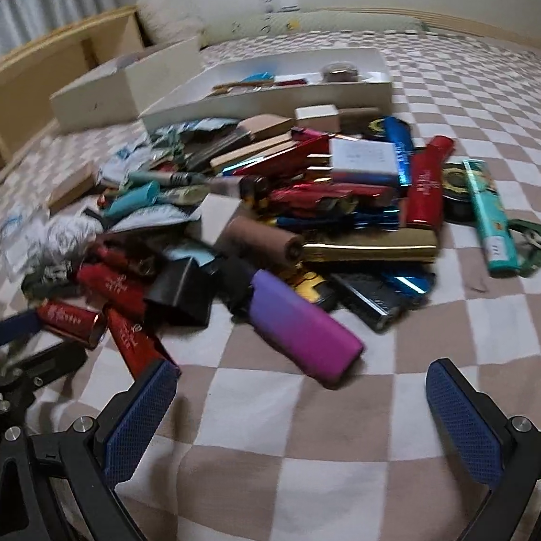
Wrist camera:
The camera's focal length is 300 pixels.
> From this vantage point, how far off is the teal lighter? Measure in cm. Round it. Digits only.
14
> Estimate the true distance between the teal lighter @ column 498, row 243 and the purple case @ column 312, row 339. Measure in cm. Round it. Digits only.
12
